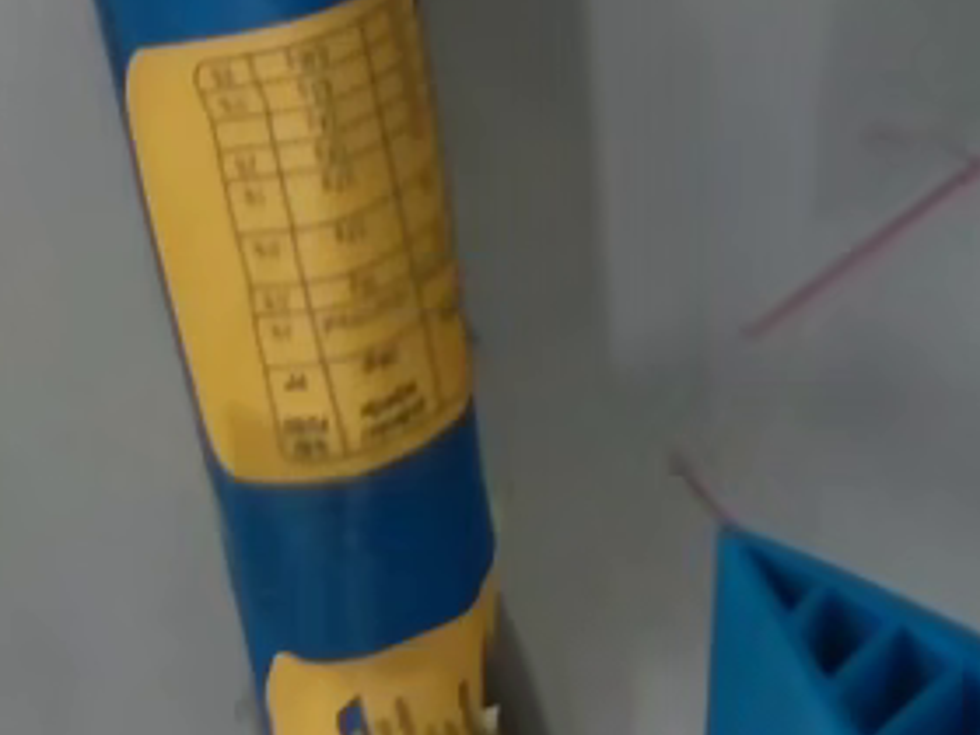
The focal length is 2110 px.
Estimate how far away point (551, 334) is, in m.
0.261
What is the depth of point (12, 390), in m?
0.266
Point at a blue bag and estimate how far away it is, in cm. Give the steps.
Location: (323, 376)
Edge pixels: (196, 403), (471, 354)
Size in the image = √((471 − 196)² + (403 − 354)²) = 279 px
Actual size ≈ 3.1 cm
Depth = focal length × actual size / size in the image = 2110 × 3.1 / 279 = 23.4 cm
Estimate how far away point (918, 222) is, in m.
0.254
